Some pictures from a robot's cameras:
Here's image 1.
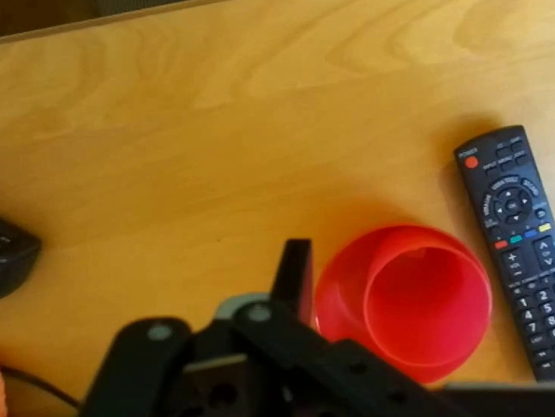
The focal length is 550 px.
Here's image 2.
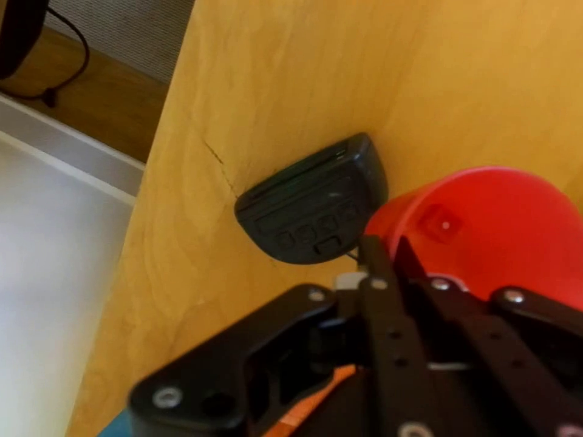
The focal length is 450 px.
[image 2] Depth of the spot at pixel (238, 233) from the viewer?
341 millimetres

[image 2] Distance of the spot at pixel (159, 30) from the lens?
1126 millimetres

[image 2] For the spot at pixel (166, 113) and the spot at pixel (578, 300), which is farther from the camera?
the spot at pixel (166, 113)

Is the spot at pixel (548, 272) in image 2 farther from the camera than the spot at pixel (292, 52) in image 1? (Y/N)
N

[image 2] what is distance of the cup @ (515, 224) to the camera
190 millimetres

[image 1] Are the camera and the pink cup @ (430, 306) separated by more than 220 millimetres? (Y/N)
Y

